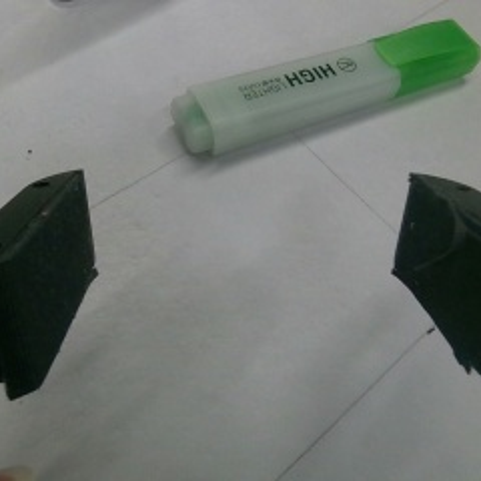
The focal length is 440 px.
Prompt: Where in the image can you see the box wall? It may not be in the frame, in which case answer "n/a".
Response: n/a

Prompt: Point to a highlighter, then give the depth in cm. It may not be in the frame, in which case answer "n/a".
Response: (329, 85), 15.2 centimeters

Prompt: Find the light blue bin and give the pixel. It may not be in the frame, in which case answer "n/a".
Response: n/a

